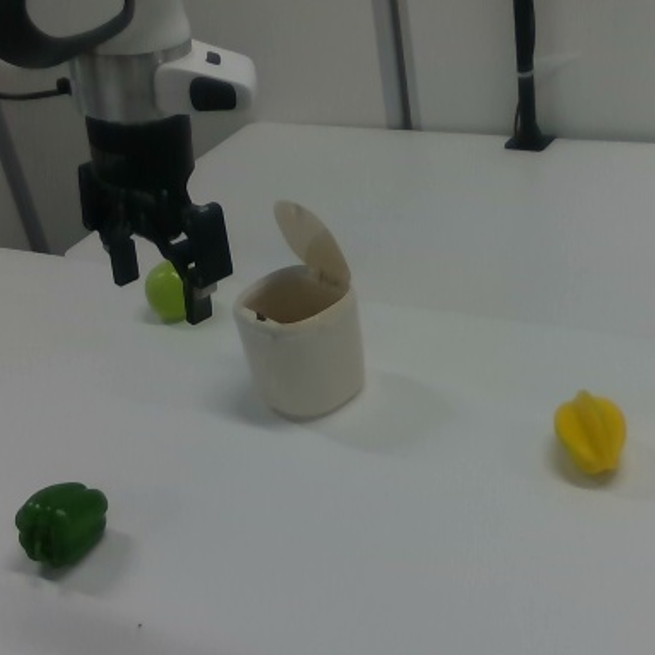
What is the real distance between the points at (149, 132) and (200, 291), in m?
0.129
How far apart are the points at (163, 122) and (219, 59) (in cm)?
6.3
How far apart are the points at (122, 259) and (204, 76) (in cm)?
20.4
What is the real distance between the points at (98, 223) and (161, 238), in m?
0.096
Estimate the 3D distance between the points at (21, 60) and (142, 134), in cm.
11.9
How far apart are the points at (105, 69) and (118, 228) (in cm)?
15.4
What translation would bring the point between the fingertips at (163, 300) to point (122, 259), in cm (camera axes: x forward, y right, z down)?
0.8, -3.6, -3.4
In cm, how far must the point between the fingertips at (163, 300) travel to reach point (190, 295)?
5.7
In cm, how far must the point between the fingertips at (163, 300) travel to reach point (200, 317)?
5.7
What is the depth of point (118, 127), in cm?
75.5
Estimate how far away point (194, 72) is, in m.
0.719
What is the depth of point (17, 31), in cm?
61.1
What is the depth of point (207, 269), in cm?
77.7
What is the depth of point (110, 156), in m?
0.748
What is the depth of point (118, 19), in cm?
66.0
